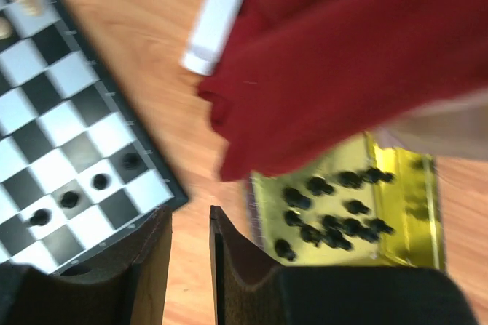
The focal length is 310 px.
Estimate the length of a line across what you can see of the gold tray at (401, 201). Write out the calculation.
Physical size: about 17.8 cm
Edge pixels: (249, 196), (438, 203)
Apparent size = sqrt((438 - 249)^2 + (203 - 196)^2) = 189 px
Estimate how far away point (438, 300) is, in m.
0.031
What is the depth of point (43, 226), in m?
0.292
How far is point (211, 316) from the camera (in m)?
0.331
